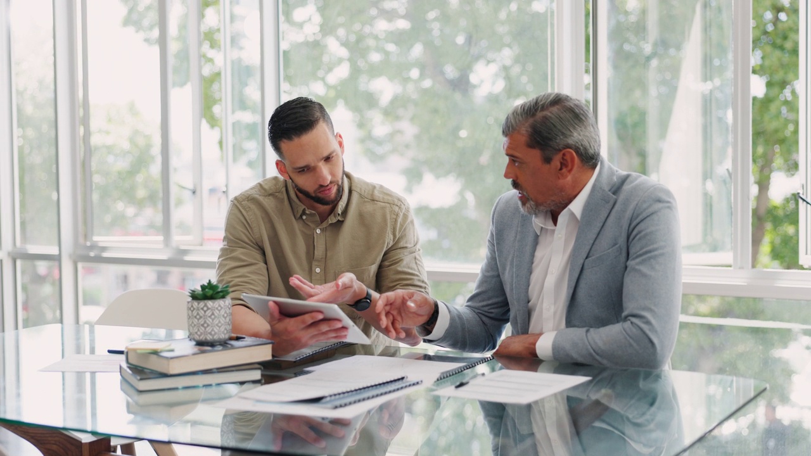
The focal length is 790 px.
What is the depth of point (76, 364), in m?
1.83
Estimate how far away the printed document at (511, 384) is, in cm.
150.1
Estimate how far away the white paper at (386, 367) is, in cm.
169.4
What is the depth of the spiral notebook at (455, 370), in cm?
176.2
